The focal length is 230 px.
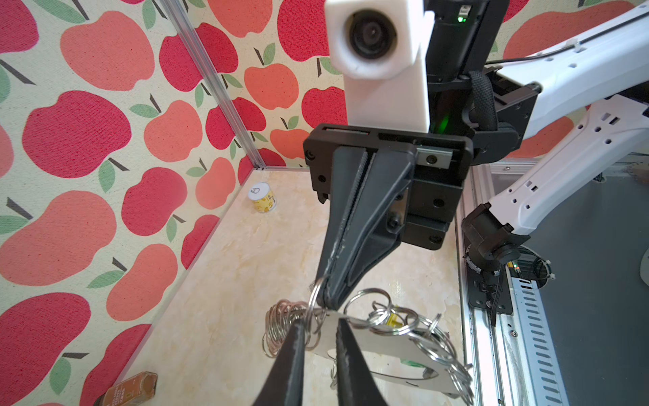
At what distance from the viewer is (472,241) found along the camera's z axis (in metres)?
0.419

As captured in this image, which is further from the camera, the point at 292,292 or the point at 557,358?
the point at 292,292

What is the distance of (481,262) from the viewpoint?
444 mm

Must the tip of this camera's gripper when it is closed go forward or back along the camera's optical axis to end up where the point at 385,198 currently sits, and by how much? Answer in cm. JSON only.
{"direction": "forward", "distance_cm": 2.0}

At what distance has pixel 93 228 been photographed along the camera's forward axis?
508mm

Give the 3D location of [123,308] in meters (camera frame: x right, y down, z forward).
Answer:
(-0.488, 0.256, 0.567)

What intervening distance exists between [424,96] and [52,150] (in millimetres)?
668

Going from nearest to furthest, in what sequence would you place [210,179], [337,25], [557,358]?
[337,25] < [557,358] < [210,179]

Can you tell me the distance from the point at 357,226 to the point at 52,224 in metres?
0.647

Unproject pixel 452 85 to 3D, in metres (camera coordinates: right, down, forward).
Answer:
(0.101, -0.080, 0.172)

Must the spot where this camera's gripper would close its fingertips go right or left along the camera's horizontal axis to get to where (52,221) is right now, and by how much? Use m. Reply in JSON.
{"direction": "left", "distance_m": 0.529}

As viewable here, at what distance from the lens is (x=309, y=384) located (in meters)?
0.434

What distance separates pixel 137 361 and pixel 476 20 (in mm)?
824

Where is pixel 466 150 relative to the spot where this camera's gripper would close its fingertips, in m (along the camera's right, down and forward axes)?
(0.083, -0.076, 0.033)

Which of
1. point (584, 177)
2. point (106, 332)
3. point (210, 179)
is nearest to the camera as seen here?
point (584, 177)

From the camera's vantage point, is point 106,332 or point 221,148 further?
point 221,148

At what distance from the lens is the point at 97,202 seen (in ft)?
1.682

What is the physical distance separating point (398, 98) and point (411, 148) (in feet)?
0.089

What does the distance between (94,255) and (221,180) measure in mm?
393

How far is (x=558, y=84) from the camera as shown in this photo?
0.693 feet

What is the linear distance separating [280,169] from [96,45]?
0.572 metres

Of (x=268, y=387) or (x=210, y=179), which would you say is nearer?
(x=268, y=387)

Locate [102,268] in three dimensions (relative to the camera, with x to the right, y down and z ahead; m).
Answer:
(-0.501, 0.150, 0.526)

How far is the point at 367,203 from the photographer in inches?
4.48

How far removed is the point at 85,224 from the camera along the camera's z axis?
1.628ft

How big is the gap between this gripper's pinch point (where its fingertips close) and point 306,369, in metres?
0.444

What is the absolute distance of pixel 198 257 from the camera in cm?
71.6
